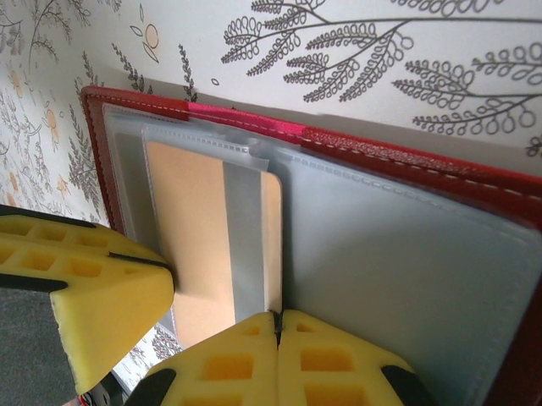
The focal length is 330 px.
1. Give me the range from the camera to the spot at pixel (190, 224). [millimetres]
103
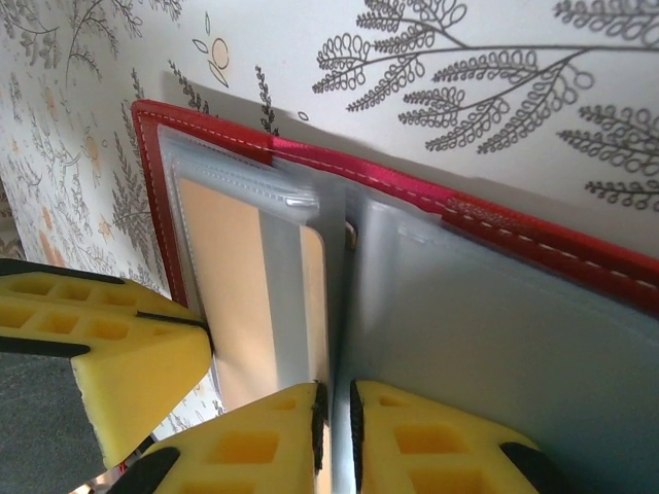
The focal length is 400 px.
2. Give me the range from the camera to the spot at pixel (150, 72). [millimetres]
131
